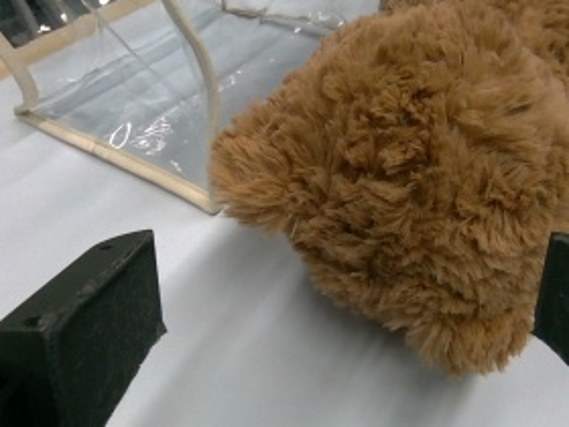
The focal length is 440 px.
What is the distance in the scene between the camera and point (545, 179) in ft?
0.42

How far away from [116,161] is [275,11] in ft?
0.86

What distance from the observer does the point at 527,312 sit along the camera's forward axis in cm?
14.3

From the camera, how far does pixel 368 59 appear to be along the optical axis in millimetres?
144

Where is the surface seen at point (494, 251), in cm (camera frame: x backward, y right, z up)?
(-12.6, 6.2, -1.1)

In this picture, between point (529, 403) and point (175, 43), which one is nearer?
point (529, 403)

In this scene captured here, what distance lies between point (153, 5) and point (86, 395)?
20.36 inches

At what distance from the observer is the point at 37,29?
420mm

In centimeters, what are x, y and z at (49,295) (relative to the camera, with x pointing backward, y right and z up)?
(-6.9, -3.6, -1.3)

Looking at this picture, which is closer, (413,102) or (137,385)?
(413,102)

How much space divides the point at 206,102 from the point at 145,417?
0.24 m

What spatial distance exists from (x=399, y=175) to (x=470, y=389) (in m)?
0.12

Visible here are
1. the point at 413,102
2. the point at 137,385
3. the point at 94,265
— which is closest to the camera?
the point at 94,265

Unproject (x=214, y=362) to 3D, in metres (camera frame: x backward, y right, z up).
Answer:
(-0.209, -0.033, -0.071)

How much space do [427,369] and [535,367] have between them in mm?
50

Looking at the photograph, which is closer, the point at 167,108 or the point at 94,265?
the point at 94,265

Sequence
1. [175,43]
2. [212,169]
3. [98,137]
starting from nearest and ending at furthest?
[212,169] → [98,137] → [175,43]

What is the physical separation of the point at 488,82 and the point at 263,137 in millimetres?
79

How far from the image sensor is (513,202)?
0.413 feet

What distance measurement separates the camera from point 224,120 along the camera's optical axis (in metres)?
0.34

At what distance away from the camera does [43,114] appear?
0.36 m

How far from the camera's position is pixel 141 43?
0.43 metres

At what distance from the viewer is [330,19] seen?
0.46 metres
